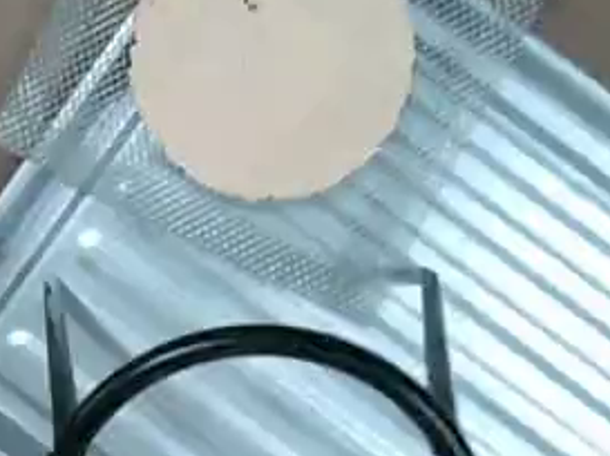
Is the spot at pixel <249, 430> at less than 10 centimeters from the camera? No
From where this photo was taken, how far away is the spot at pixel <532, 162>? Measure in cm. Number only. 27.8
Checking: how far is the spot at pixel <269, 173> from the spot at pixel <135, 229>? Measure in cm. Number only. 4.6
